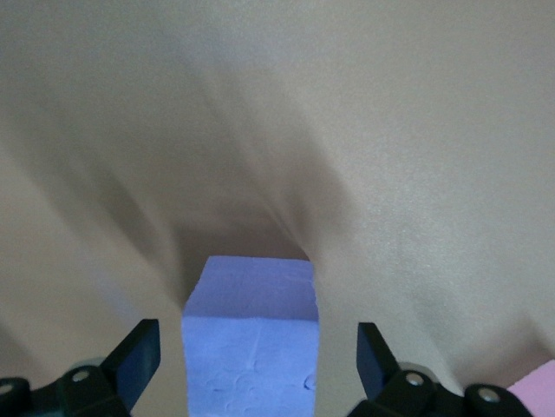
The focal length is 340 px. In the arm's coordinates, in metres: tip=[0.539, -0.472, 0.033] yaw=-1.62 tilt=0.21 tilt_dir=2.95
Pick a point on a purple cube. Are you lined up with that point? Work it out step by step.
Purple cube: pixel (251, 334)
Going straight down, the gripper lands at: (259, 339)
Offset right in the image ≈ -0.002 m
Offset up in the image ≈ 0.017 m
Image right, in the arm's axes = (cos(yaw), sin(yaw)) = (cos(-1.62), sin(-1.62)) = (-0.049, -0.999)
Image up, in the arm's axes = (-sin(yaw), cos(yaw)) = (0.999, -0.049)
Move = offset right · image right + offset up · image up = -0.002 · (-0.049, -0.999) + 0.017 · (0.999, -0.049) = (0.017, 0.001) m
New position = tip + move = (0.539, -0.472) + (0.017, 0.001) = (0.556, -0.471) m
Length of the move = √(0.017² + 0.001²) = 0.017 m
Lined up (within 0.02 m)? 0.017 < 0.02, so yes
